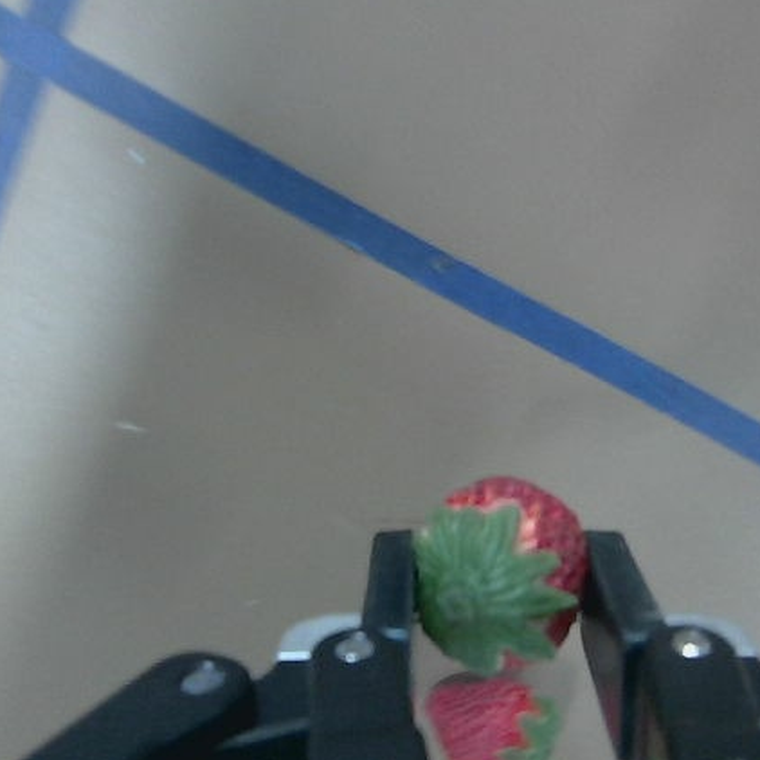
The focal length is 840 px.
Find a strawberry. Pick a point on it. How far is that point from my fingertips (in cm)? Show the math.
Where the fingertips would meet: pixel (500, 584), depth ≈ 15.9 cm
Strawberry: pixel (503, 560), depth ≈ 13.9 cm
Forward = object depth − fingertip depth = 13.9 − 15.9 = -2.0 cm
Right of the fingertips ≈ -0.1 cm
Down from the fingertips ≈ -0.9 cm
Straight-line distance = √(forward² + right² + down²) = √((-2.0)² + (-0.1)² + (-0.9)²) = 2.2 cm
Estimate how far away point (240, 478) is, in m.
0.217
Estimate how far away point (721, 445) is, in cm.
21.4
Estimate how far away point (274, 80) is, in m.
0.186
